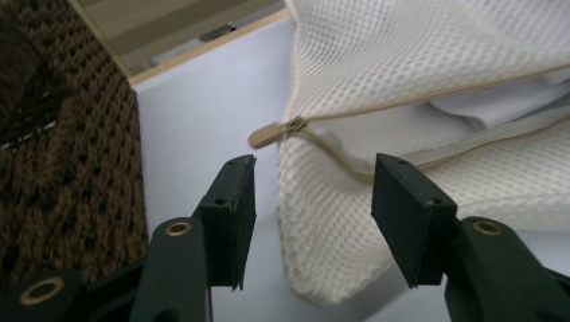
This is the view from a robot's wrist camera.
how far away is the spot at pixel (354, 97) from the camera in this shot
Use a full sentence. The spot at pixel (354, 97) sits 11.9 centimetres from the camera.
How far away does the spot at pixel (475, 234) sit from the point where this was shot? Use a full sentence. The distance from the camera to the spot at pixel (475, 234) is 6.3 centimetres.
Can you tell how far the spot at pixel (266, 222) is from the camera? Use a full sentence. The range from the camera to the spot at pixel (266, 222) is 15.9 centimetres.
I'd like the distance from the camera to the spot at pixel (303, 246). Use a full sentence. The distance between the lens and the spot at pixel (303, 246) is 10.1 centimetres.
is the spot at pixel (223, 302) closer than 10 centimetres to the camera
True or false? false
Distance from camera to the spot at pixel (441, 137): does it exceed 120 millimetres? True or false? true
